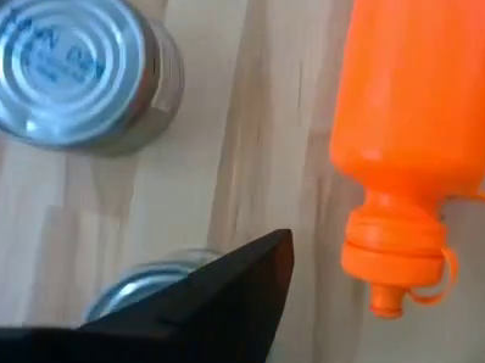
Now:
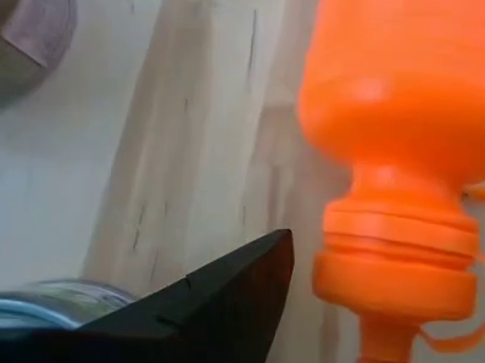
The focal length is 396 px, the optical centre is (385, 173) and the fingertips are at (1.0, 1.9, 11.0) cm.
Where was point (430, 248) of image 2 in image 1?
[405, 246]
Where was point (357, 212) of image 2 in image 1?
[363, 223]
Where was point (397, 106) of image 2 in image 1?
[388, 164]
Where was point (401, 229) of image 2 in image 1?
[388, 235]
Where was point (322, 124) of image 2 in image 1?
[345, 165]
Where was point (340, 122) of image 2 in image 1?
[355, 167]
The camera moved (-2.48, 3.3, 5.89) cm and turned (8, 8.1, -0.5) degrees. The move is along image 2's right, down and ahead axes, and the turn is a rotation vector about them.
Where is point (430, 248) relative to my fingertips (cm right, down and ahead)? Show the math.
In image 1: (405, 246)
Lens distortion: small
Corrected for the turn = (405, 246) rotated by (-8, -8.1, 0.5) degrees = (348, 305)
Disparity in x = 348 - 430 = -82 px
Pixels from centre = 348 - 385 = -37 px
Depth = (focal length * move right - pixels from centre * move ahead) / disparity = (396 * (-2.48) - (-37) * 5.89) / (-82) = (-982.08 - (-217.93)) / (-82) = -764.15 / (-82) = 9.3 cm
Right of the camera = (x - centre x) * depth / focal length = (430 - 385) * 9.3 / 396 = 1.1 cm
Down from the camera = (y - centre y) * depth / focal length = (248 - 173) * 9.3 / 396 = 1.8 cm
Offset = (right, down, depth) - fingertips = (1.1, 1.8, 9.3) - (1.0, 1.9, 11.0) = (0.1, -0.1, -1.7) cm
Between the fingers? yes
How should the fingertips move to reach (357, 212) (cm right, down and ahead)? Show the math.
In image 1: (363, 223)
Lens distortion: small
Corrected for the turn = (363, 223) rotated by (-8, -8.1, 0.5) degrees = (304, 282)
Disparity in y = 282 - 212 = 70 px
Pixels from centre = 282 - 173 = 109 px
Depth = (focal length * move down - pixels from centre * move ahead) / disparity = (396 * 3.3 - 109 * 5.89) / 70 = (1306.8 - 642.01) / 70 = 664.79 / 70 = 9.5 cm
Right of the camera = (x - centre x) * depth / focal length = (357 - 385) * 9.5 / 396 = -0.7 cm
Down from the camera = (y - centre y) * depth / focal length = (212 - 173) * 9.5 / 396 = 0.9 cm
Offset = (right, down, depth) - fingertips = (-0.7, 0.9, 9.5) - (1.0, 1.9, 11.0) = (-1.7, -1.0, -1.5) cm
Between the fingers? maybe
